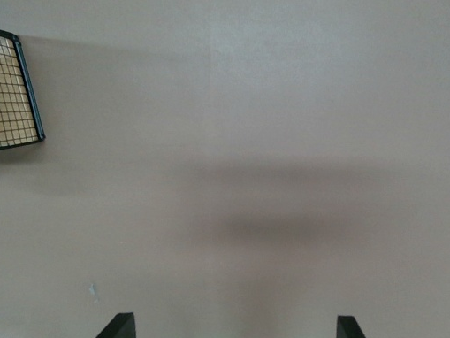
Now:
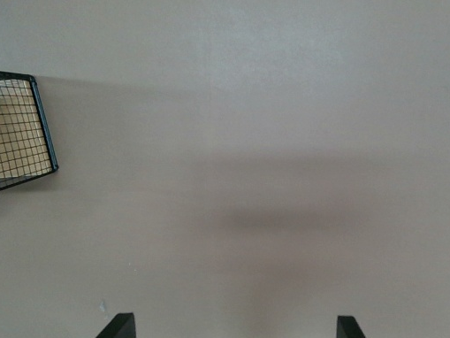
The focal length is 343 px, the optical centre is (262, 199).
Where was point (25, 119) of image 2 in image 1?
[7, 80]
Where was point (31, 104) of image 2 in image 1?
[14, 66]
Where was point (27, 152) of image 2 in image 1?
[10, 117]
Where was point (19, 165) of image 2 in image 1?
[1, 130]
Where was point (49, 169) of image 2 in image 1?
[34, 138]
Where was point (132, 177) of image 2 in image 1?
[124, 148]
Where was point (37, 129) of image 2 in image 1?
[21, 93]
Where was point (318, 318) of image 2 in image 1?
[322, 303]
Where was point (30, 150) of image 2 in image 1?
[13, 115]
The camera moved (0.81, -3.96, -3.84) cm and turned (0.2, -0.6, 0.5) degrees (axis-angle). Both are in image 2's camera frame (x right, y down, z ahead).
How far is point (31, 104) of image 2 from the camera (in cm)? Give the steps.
Match in image 1: (14, 66)
Lens distortion: small
Without the rotation = (14, 66) rotated by (-0.2, 0.6, -0.5) degrees = (19, 70)
Shift in y = 70 - 104 = -34 px
Pixels from centre = 70 - 199 = -129 px
Depth = (focal length * move down - pixels from centre * move ahead) / shift = (343 * (-3.96) - (-129) * (-3.84)) / (-34) = (-1358.28 - 495.36) / (-34) = -1853.64 / (-34) = 54.5 cm
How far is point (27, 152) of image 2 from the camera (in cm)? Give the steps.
Match in image 1: (10, 117)
Lens distortion: small
Without the rotation = (10, 117) rotated by (-0.2, 0.6, -0.5) degrees = (15, 121)
Shift in y = 121 - 152 = -31 px
Pixels from centre = 121 - 199 = -78 px
Depth = (focal length * move down - pixels from centre * move ahead) / shift = (343 * (-3.96) - (-78) * (-3.84)) / (-31) = (-1358.28 - 299.52) / (-31) = -1657.8 / (-31) = 53.5 cm
